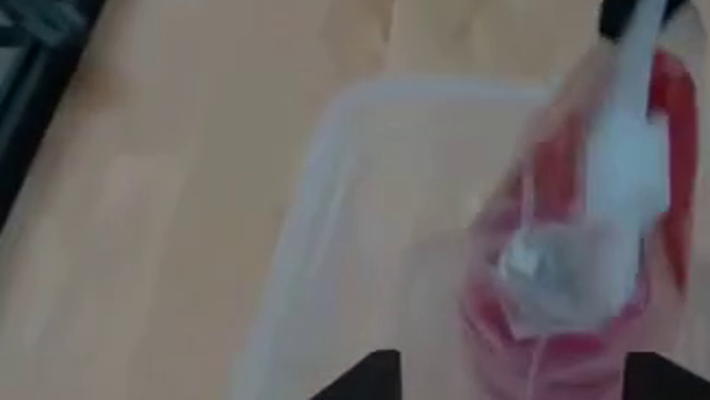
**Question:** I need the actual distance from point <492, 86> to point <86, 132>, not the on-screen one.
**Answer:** About 20.7 cm, straight-line.

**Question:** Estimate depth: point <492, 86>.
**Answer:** Somewhere near 35.2 cm.

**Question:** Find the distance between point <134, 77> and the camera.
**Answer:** Its depth is about 40.1 cm.

